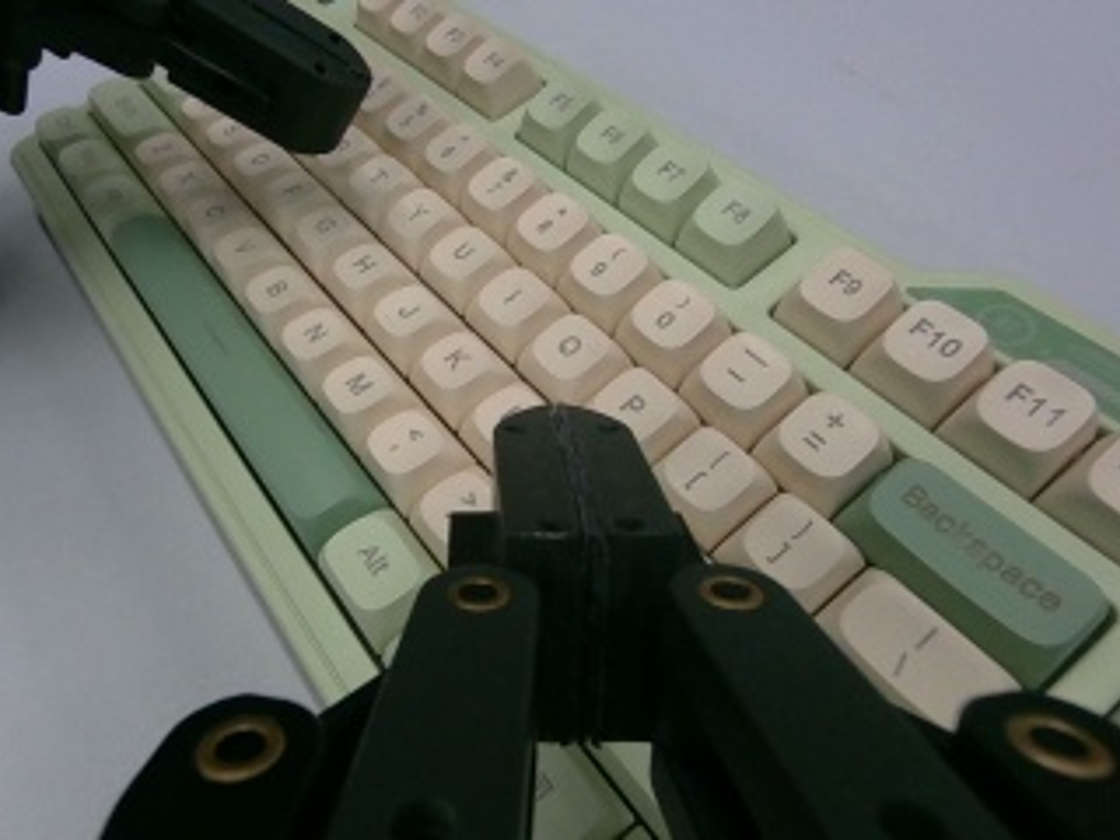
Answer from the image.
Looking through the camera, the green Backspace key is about 12 centimeters away.
